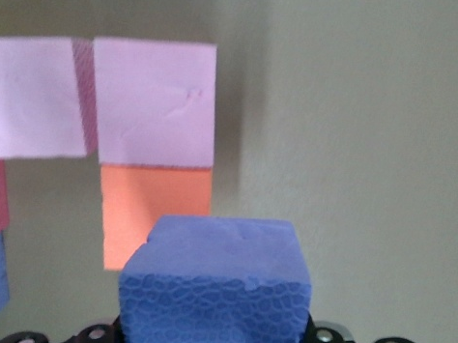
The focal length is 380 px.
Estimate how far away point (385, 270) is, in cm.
29.1
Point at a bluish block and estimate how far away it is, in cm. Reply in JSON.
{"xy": [214, 291], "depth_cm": 11.3}
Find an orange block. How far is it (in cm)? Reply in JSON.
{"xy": [139, 194], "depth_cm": 20.3}
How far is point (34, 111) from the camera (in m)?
0.186
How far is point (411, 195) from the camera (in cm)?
27.5
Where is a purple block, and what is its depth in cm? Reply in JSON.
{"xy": [155, 86], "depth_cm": 18.8}
